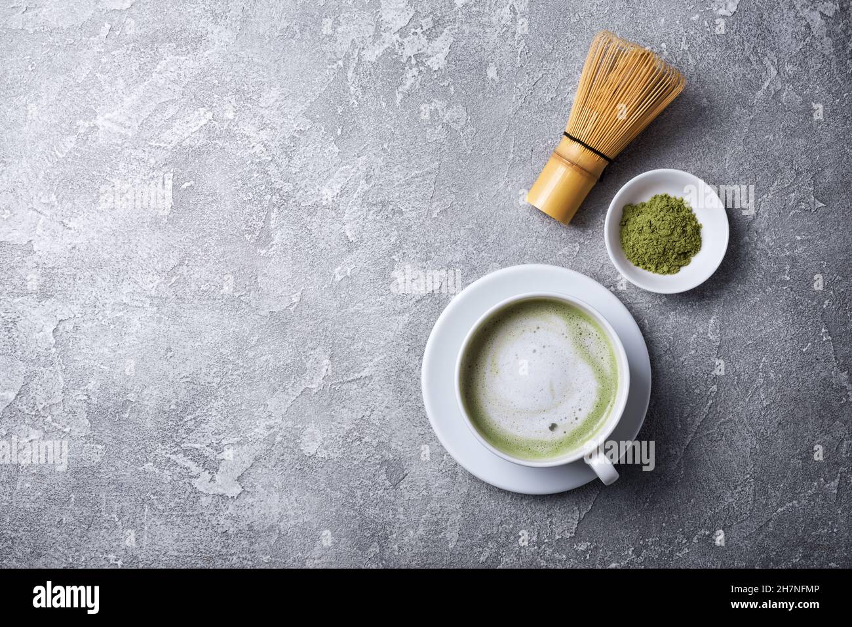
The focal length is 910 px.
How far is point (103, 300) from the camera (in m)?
0.621
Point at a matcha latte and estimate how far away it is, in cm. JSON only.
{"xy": [539, 380], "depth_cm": 55.4}
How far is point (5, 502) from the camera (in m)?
0.619
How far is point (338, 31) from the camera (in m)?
0.619
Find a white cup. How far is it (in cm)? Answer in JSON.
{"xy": [614, 413], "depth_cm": 54.7}
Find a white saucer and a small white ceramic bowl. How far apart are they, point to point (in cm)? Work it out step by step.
White saucer: at (451, 346), depth ~ 57.8 cm
Small white ceramic bowl: at (703, 214), depth ~ 59.6 cm
Difference across the image ~ 18.5 cm
Depth difference = 59.6 - 57.8 = 1.8 cm
Straight-line distance = sqrt(difference across the image**2 + depth difference**2) = sqrt(18.5**2 + 1.8**2) = 18.6 cm
